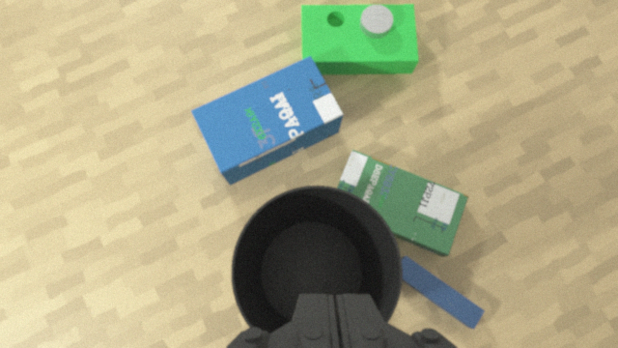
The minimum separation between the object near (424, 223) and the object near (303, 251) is 9 millimeters.
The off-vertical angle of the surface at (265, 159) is 0 degrees.
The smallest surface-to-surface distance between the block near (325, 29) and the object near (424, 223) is 65 millimeters.
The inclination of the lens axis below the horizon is 77 degrees.
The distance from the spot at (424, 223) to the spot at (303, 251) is 87 millimeters.
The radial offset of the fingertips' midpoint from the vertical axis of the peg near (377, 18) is 206 millimeters.
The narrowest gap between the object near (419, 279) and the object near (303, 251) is 20 millimeters.
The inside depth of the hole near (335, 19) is 10 millimeters.
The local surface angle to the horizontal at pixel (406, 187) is 0 degrees.
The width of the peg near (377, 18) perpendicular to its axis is 24 millimeters.
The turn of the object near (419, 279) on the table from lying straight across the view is 35 degrees.
